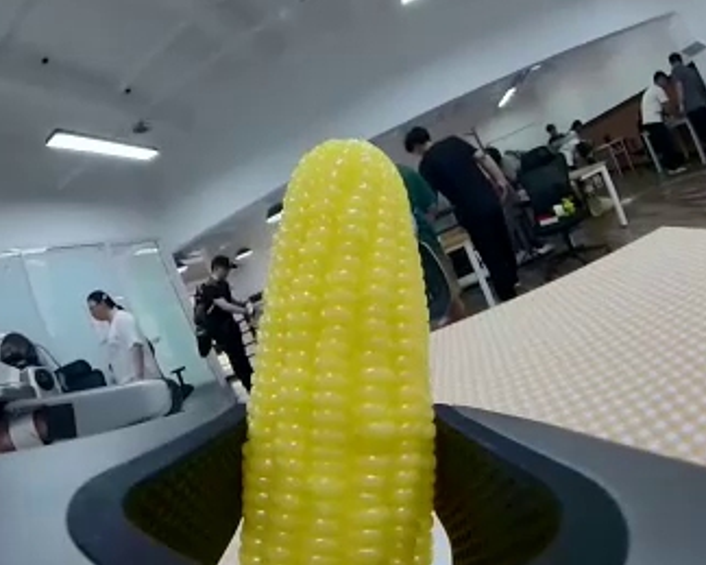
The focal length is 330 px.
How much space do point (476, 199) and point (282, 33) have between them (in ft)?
9.422

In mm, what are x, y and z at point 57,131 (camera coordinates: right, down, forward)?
(-2344, -1127, 1882)

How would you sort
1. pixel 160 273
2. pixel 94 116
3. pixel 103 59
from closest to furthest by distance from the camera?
pixel 103 59
pixel 94 116
pixel 160 273

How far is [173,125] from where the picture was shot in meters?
3.740

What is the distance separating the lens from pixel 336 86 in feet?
11.990

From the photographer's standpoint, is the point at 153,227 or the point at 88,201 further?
the point at 153,227

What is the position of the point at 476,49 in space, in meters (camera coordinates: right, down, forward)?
(1.508, -2.739, 3.227)

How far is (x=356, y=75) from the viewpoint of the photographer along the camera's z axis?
11.741ft

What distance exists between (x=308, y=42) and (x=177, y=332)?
4.169 m

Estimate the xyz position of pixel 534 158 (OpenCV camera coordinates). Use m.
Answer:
(1.777, -1.163, 2.823)

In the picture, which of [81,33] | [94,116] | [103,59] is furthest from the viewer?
[94,116]

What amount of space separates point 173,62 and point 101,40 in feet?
2.837

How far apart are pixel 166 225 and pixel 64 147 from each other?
2.528m

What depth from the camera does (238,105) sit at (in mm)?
3918

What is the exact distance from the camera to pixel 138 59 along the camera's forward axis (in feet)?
8.231

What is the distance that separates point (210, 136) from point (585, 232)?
500.0 cm

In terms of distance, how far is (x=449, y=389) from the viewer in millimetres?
579

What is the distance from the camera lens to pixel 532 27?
9.869ft

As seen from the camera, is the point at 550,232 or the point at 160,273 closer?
the point at 550,232

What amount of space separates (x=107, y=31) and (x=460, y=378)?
3621 mm

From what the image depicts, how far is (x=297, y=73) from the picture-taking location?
369.0 cm

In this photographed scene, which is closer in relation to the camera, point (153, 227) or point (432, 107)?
point (432, 107)

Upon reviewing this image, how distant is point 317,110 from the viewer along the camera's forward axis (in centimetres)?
377.0
